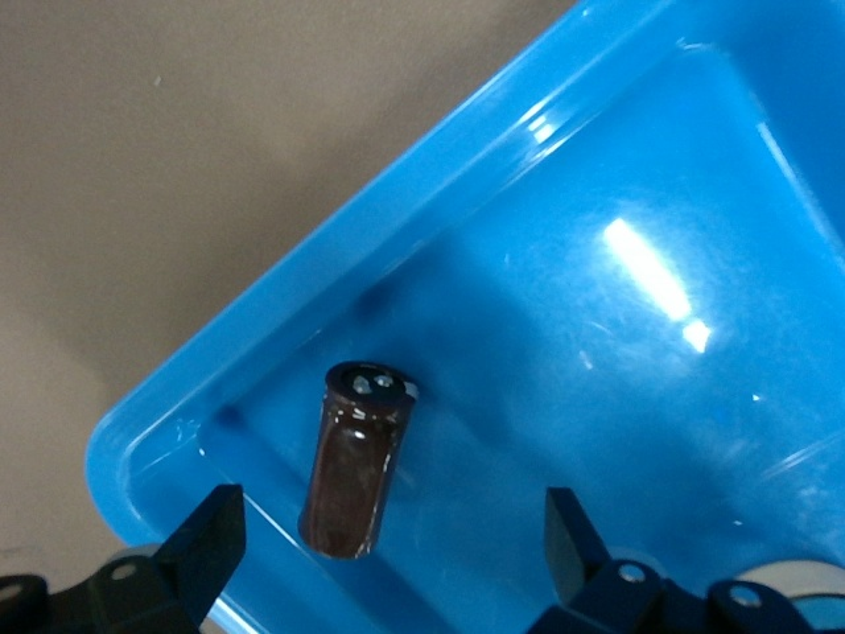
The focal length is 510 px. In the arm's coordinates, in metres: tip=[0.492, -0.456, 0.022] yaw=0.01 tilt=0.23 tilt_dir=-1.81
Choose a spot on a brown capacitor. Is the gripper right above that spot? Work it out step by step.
Brown capacitor: pixel (367, 402)
Spot straight below the gripper: (402, 469)
Error right in the image ≈ -0.007 m
Error up in the image ≈ 0.040 m
Image right, in the arm's axes = (cos(yaw), sin(yaw)) = (cos(0.01), sin(0.01)) = (1.000, 0.010)
Image up, in the arm's axes = (-sin(yaw), cos(yaw)) = (-0.010, 1.000)
Move = error right * image right + error up * image up = -0.007 * (1.000, 0.010) + 0.040 * (-0.010, 1.000) = (-0.007, 0.040) m
New position = tip + move = (0.492, -0.456) + (-0.007, 0.040) = (0.485, -0.416) m
Distance to move = sqrt((-0.007)^2 + 0.040^2) = 0.041 m
Lined up (within 0.02 m)? 0.041 >= 0.02, so no
